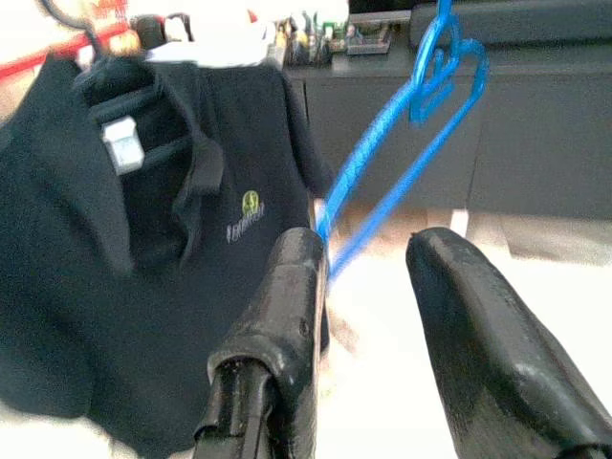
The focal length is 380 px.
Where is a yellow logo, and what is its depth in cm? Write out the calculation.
Pixel: (251, 198)
Opposite edges: (251, 190), (251, 214)
Size in the image = 214 - 190 = 24 px
Physical size ~ 2.8 cm
Distance = focal length * physical size / size in the image = 380 * 2.8 / 24 = 44.3 cm
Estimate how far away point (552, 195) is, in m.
0.87
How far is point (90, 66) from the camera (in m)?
0.32
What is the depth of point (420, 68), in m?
0.18
